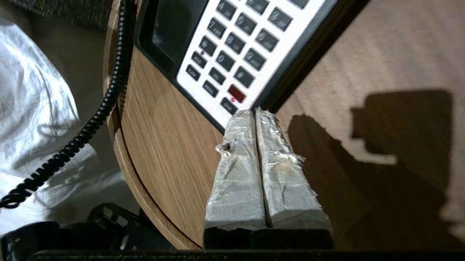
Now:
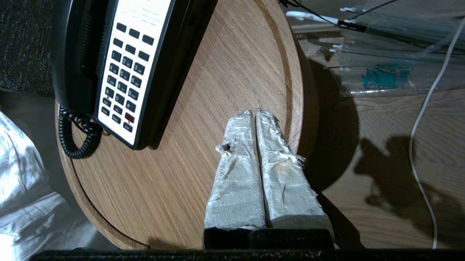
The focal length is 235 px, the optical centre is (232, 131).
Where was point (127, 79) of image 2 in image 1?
[248, 33]
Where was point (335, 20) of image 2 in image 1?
out of view
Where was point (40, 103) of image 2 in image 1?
[78, 36]
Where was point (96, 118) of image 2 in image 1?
[174, 78]
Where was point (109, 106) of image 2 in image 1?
[201, 66]
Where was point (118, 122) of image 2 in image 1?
[213, 95]
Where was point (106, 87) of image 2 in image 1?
[203, 39]
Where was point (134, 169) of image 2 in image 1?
[209, 154]
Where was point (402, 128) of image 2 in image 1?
out of view
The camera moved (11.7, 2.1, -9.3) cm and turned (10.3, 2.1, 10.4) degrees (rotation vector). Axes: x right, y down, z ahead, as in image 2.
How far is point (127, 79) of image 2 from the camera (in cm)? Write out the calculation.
Match in image 1: (248, 33)
Lens distortion: small
Corrected for the turn = (248, 33) rotated by (-10.3, -2.1, -10.4) degrees = (225, 79)
Disparity in x = 225 - 127 = 98 px
Pixels from centre = 225 - 232 = -7 px
Depth = (focal length * move right - pixels from centre * move ahead) / disparity = (235 * 11.7 - (-7) * (-9.3)) / 98 = (2749.5 - 65.1) / 98 = 2684.4 / 98 = 27.4 cm
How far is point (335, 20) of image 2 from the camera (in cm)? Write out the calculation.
Match in image 1: out of view, so can't triangulate
Depth ≈ 55.2 cm
